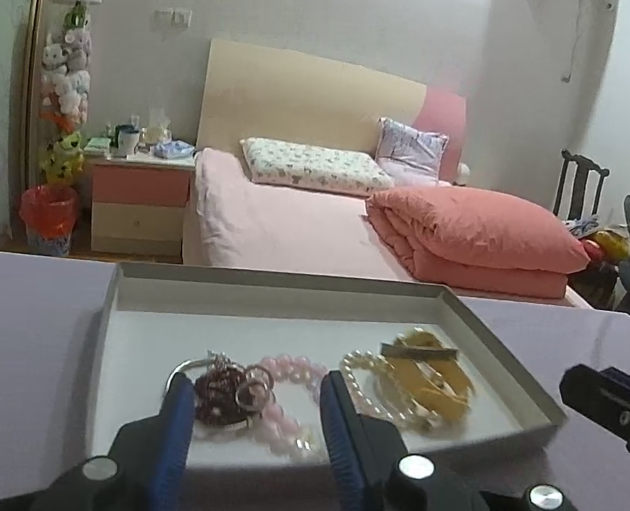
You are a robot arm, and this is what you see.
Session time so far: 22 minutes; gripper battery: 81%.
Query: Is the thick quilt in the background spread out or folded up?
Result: Folded up
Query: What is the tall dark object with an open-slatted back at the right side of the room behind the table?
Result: It is a dark chair.
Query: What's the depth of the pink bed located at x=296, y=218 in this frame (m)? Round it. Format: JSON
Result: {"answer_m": 1.5}
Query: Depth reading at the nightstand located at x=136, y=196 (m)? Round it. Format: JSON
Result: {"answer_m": 1.8}
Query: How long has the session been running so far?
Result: 22 minutes
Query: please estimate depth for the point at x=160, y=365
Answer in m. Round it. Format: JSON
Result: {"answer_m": 0.3}
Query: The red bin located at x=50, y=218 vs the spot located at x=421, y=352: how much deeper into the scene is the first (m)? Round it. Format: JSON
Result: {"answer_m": 1.3}
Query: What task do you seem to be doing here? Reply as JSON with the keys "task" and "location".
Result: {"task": "handling small accessories", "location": "a shallow open box on a table"}
